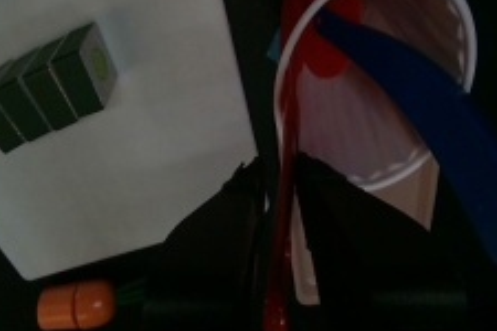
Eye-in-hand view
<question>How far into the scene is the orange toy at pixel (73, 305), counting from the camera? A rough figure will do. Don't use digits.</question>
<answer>Thirty-six centimetres</answer>
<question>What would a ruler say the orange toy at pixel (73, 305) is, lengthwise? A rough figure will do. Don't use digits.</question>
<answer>Eight centimetres</answer>
